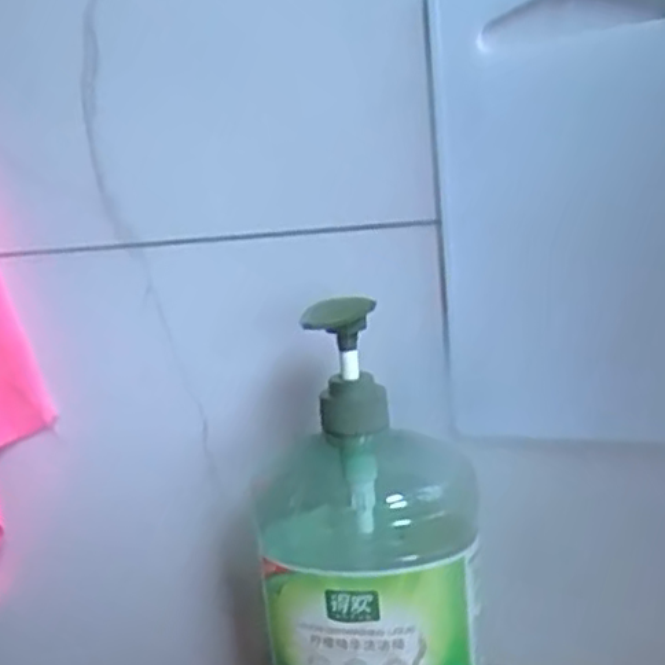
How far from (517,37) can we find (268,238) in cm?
18.3

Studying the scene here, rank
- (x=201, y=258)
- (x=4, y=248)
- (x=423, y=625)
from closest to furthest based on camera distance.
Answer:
1. (x=423, y=625)
2. (x=201, y=258)
3. (x=4, y=248)

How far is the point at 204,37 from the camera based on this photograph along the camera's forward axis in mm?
562

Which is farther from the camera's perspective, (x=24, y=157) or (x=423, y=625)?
(x=24, y=157)

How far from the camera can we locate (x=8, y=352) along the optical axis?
0.59 meters

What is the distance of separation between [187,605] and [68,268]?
25.9 centimetres

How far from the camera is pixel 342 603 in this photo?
0.41 meters

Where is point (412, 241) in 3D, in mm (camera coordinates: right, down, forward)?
(46, -52, 484)

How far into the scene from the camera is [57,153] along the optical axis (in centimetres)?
56.9

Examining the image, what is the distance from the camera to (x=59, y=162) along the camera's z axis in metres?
0.57

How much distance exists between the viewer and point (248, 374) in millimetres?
542

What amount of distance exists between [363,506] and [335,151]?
232mm

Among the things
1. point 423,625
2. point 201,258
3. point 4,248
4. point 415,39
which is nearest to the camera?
point 423,625

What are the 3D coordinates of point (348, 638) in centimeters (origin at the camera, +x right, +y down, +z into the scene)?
(0.8, 15.8, 41.7)

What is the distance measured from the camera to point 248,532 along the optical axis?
54.7cm

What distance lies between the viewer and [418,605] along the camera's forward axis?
0.41 m

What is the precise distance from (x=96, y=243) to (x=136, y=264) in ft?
0.12

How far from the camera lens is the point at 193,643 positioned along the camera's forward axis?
59.8 centimetres

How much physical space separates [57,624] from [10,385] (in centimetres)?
20.7

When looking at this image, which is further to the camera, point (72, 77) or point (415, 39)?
point (72, 77)

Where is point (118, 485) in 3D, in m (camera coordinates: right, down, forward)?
(-0.157, 0.113, 0.595)

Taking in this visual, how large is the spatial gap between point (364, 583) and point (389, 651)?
1.58 inches

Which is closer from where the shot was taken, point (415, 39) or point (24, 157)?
point (415, 39)
